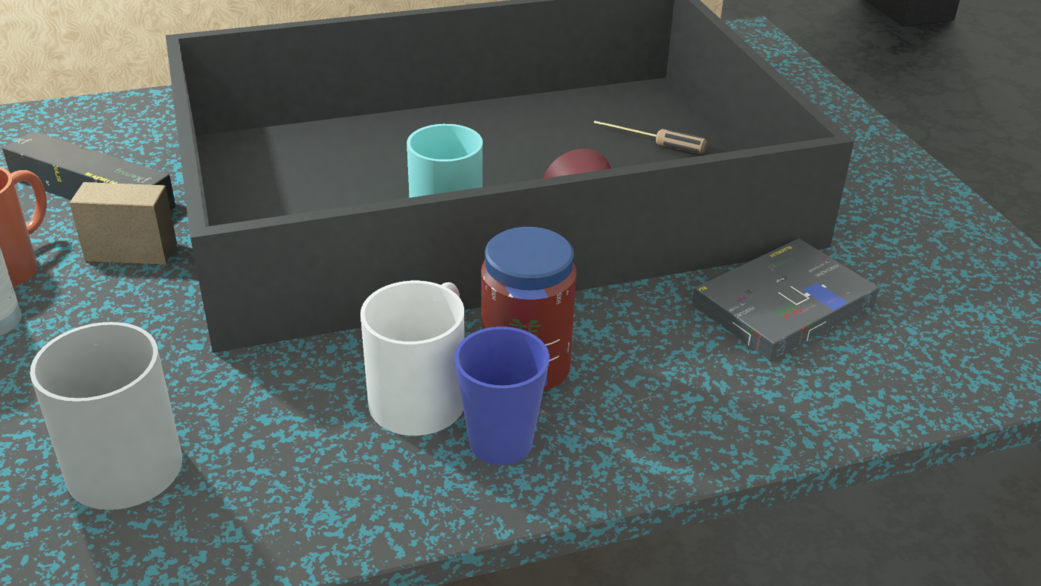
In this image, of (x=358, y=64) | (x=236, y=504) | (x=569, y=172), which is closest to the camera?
(x=236, y=504)

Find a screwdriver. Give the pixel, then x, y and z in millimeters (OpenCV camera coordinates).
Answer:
(671, 140), at (169, -170, 1238)

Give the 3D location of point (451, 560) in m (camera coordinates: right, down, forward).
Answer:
(-0.049, 0.190, 0.790)

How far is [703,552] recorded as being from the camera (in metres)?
1.777

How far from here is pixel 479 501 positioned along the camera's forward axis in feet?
2.718

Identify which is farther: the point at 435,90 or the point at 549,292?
the point at 435,90

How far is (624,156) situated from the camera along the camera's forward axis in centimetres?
123.5

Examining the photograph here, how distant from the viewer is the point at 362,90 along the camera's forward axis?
1.282 m

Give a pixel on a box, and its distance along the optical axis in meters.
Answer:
(123, 223), 1.033 meters

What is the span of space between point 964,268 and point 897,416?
245 mm

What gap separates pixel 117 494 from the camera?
807mm

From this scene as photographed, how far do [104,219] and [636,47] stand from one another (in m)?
0.661

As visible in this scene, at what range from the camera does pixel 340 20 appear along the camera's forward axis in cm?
123.0

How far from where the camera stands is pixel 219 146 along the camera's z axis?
1237 mm

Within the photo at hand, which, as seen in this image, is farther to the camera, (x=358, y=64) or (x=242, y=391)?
(x=358, y=64)

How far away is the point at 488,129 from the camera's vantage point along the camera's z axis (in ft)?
4.194

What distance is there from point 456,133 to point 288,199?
19.5 centimetres

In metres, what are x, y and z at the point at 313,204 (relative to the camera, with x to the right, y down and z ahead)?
(-0.213, -0.091, 1.144)

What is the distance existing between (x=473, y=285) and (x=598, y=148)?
12.64 inches
